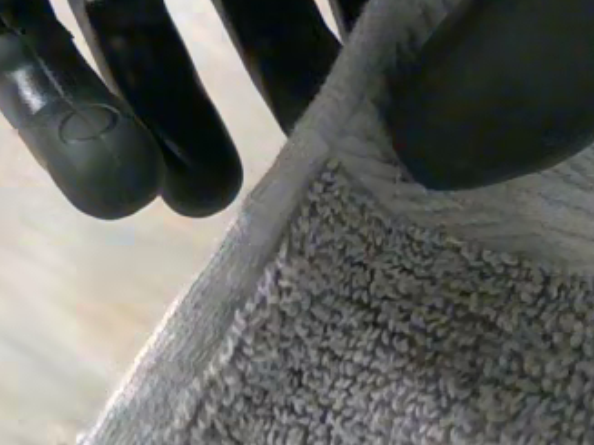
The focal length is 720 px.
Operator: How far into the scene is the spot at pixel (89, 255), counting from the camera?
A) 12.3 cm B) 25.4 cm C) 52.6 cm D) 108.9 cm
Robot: C
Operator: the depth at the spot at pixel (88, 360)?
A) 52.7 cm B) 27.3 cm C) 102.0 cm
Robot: A
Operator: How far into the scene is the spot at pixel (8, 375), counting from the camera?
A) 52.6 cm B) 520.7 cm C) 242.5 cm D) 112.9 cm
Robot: A
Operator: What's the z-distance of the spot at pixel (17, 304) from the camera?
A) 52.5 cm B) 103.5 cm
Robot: A
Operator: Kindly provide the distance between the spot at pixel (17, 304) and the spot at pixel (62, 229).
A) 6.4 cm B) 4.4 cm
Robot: A
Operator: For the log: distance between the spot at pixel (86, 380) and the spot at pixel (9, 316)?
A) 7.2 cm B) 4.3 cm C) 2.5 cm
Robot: A
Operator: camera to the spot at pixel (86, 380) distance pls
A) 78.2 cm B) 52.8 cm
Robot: B
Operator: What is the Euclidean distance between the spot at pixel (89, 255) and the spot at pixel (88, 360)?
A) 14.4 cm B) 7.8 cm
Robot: B
